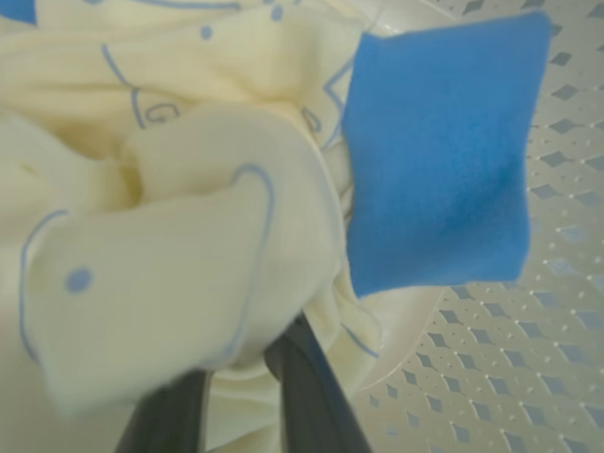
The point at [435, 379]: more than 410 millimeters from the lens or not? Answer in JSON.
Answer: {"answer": false}
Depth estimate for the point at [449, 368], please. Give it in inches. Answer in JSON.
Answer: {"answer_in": 9.5}
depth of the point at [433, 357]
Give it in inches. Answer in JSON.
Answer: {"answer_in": 9.3}
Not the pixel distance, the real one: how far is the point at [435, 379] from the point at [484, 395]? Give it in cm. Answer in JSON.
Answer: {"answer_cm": 4.2}
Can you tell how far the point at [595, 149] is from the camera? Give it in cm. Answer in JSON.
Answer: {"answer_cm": 22.4}
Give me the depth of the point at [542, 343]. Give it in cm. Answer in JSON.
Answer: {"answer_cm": 25.4}
